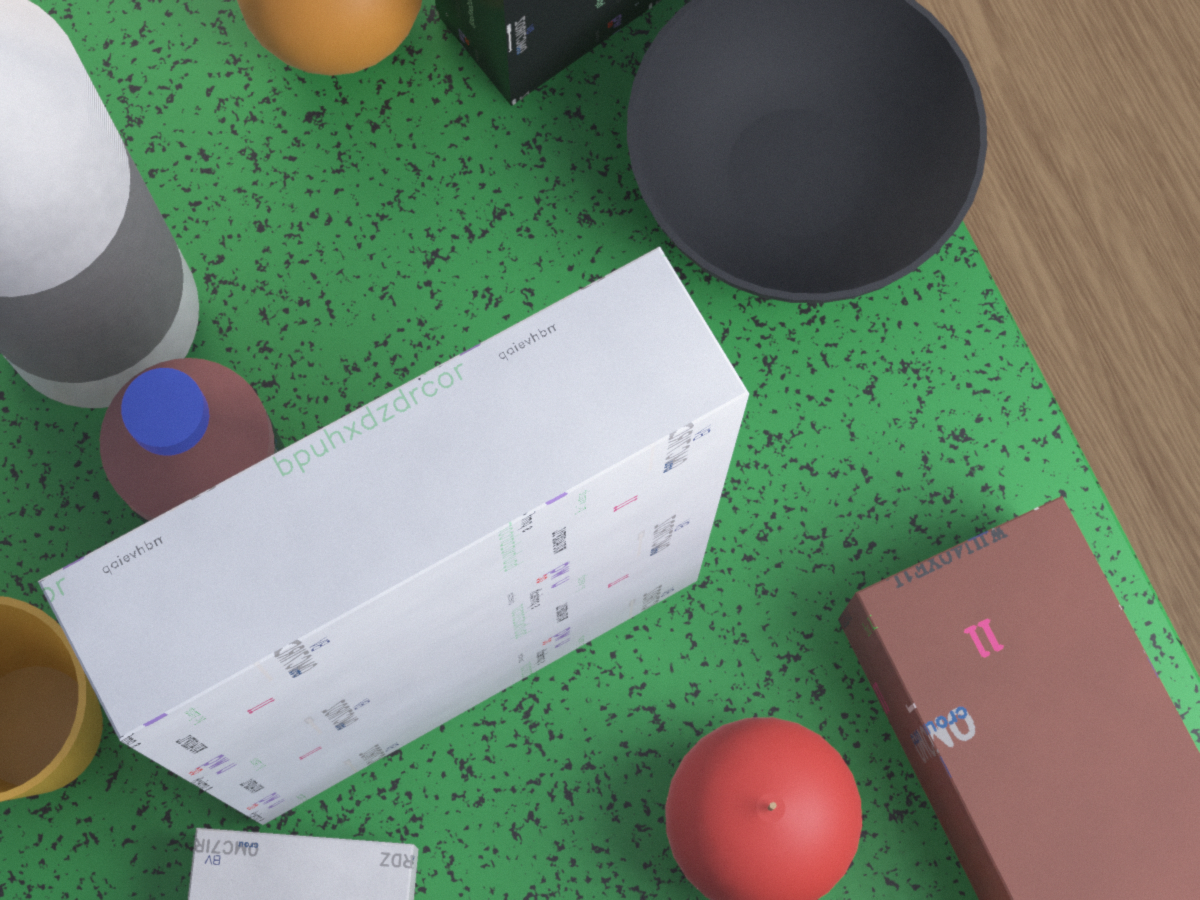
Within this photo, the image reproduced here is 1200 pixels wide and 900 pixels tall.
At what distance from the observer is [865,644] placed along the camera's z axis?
910 millimetres

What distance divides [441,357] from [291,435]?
0.074 m

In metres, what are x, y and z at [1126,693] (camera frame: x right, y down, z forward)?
(0.209, 0.096, 0.873)

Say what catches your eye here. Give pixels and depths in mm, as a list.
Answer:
- box (415,548): 646 mm

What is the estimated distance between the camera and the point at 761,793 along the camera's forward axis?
85.4 centimetres

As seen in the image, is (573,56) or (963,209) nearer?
(963,209)

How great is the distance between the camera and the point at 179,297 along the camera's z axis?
3.056 ft

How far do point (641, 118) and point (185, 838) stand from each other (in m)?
0.362

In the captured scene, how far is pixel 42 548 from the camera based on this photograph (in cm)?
94.9

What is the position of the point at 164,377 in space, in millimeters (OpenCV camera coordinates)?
(-160, -27, 809)

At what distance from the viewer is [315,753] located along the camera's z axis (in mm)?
829

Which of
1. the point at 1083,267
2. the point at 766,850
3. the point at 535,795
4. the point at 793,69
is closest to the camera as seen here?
the point at 766,850

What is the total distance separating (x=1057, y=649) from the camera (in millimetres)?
877

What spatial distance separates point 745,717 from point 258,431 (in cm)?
24.3

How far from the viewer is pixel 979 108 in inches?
37.18

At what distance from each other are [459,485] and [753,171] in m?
0.381

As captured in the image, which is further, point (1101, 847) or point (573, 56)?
point (573, 56)

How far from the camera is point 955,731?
86.9cm
